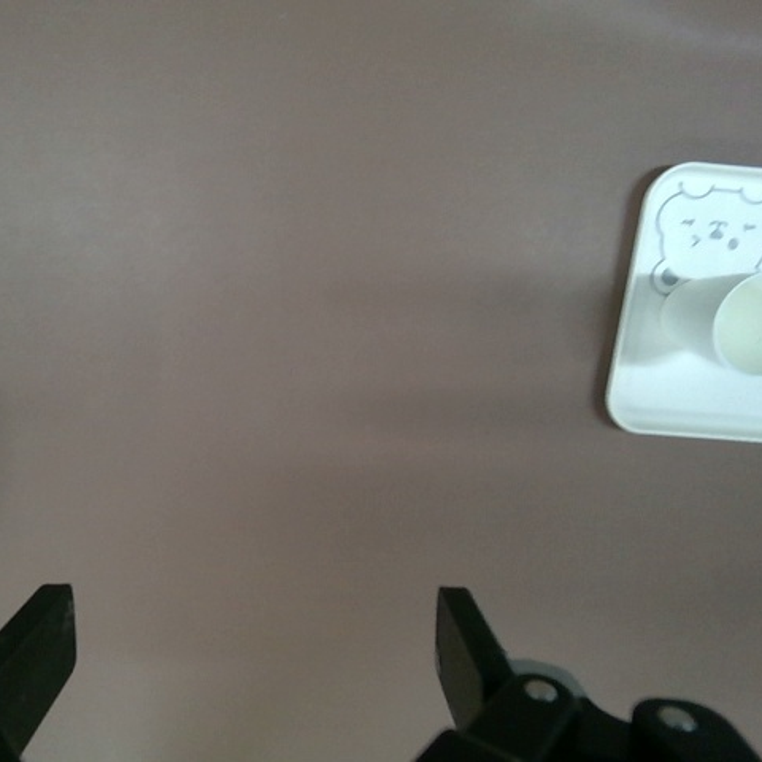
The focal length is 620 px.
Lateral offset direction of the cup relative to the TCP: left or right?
right

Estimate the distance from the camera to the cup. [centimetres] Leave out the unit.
44

